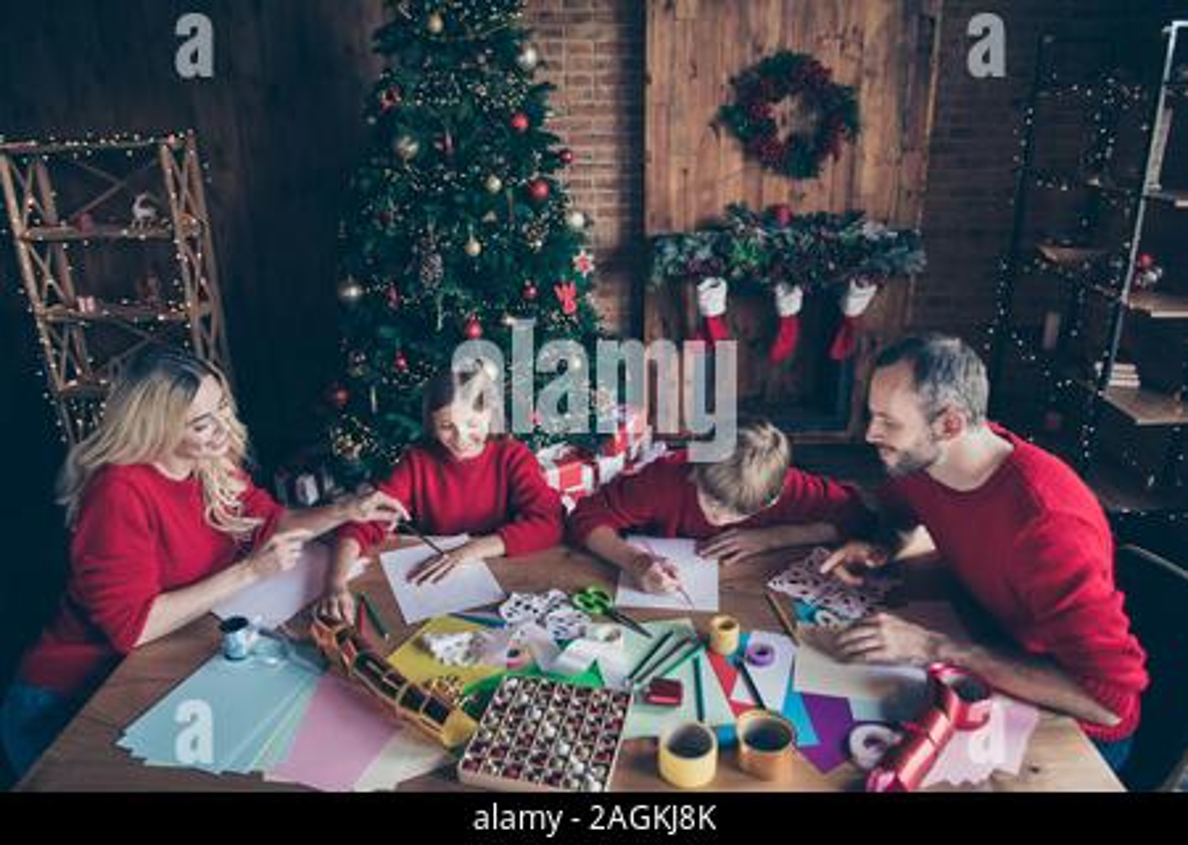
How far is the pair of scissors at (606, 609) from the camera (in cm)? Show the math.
Opposite edges: (572, 597), (651, 631)
Real size across the view ≈ 18.8 cm
Apparent size = √((651 - 572)² + (631 - 597)²) = 86 px
Focal length ≈ 870 px
Depth = focal length · real size / apparent size = 870 · 18.8 / 86 = 190.2 cm
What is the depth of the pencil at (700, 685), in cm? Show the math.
Opposite edges: (696, 655), (701, 722)
Real size across the view ≈ 12.6 cm
Apparent size = √((701 - 696)² + (722 - 655)²) = 67 px
Depth = focal length · real size / apparent size = 870 · 12.6 / 67 = 163.6 cm
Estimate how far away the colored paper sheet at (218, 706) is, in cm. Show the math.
Opposite edges: (118, 744), (318, 671)
Real size across the view ≈ 38.7 cm
Apparent size = √((318 - 118)² + (744 - 671)²) = 213 px
Depth = focal length · real size / apparent size = 870 · 38.7 / 213 = 158.1 cm
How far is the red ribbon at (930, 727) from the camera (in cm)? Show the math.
Opposite edges: (957, 668), (887, 791)
Real size across the view ≈ 24.4 cm
Apparent size = √((957 - 887)² + (791 - 668)²) = 142 px
Depth = focal length · real size / apparent size = 870 · 24.4 / 142 = 149.5 cm
